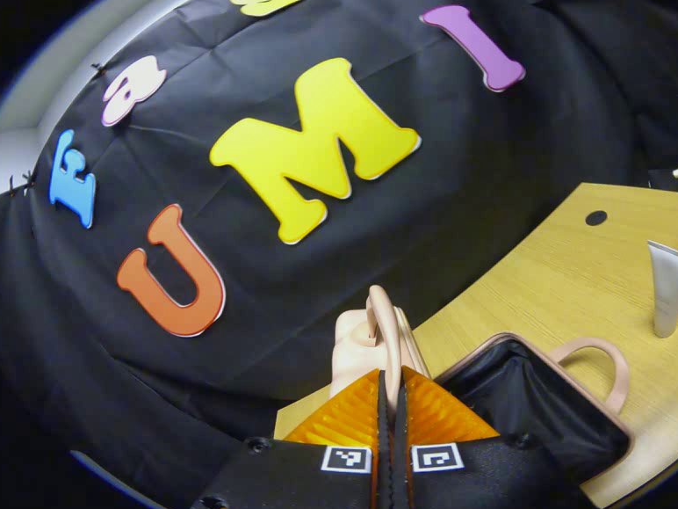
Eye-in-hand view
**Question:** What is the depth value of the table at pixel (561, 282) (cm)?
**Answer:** around 37.7 cm

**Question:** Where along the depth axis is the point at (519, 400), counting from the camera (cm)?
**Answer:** around 25.9 cm

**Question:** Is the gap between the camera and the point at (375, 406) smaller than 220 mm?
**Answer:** yep

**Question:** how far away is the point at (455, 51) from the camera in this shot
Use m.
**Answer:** around 0.427 m

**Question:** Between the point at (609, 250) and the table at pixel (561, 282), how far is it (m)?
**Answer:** around 0.124 m

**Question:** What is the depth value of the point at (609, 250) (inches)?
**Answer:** around 12.8 in

